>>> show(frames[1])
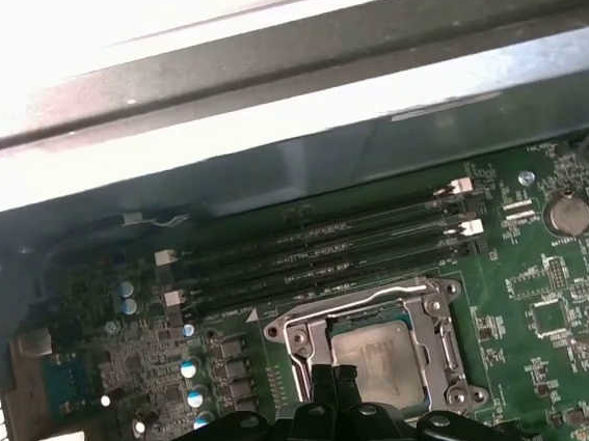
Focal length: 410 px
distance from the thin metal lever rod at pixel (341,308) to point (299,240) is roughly forty-one millimetres
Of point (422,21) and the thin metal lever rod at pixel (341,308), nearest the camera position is point (422,21).
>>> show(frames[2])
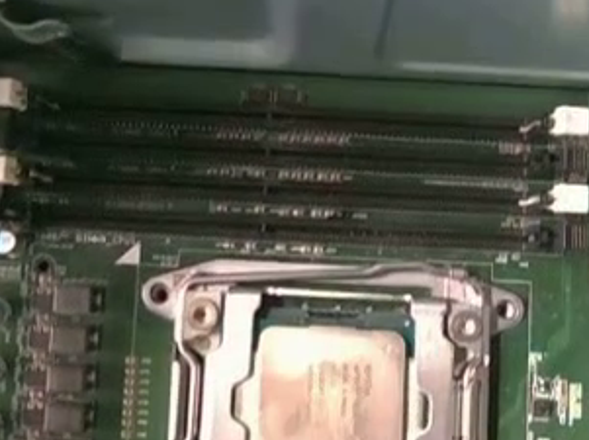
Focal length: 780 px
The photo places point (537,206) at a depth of two hundred four millimetres.
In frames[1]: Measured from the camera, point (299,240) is two hundred twelve millimetres away.
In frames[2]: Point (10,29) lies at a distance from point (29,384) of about ninety-three millimetres.
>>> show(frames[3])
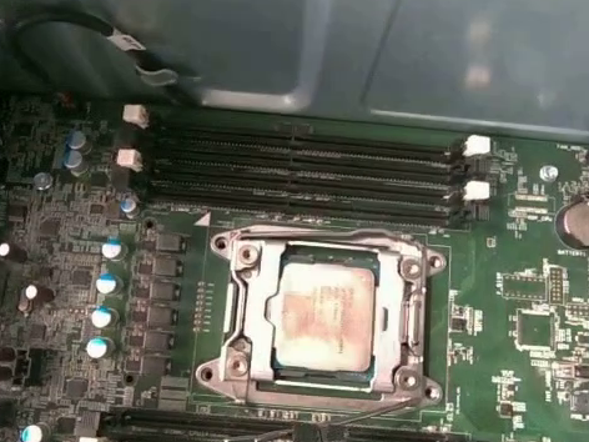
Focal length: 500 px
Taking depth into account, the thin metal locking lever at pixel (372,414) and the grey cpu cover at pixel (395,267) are sixty-one millimetres apart.
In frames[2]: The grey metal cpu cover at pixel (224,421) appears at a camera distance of two hundred two millimetres.
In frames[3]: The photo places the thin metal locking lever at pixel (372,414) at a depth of two hundred millimetres.
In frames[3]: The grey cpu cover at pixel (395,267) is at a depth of two hundred ten millimetres.
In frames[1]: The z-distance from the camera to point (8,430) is one hundred seventy-nine millimetres.
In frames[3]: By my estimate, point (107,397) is one hundred ninety-seven millimetres from the camera.
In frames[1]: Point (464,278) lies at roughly two hundred eight millimetres from the camera.
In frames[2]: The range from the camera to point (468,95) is two hundred fourteen millimetres.
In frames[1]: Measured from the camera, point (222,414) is two hundred ten millimetres away.
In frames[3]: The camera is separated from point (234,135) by two hundred twenty-four millimetres.
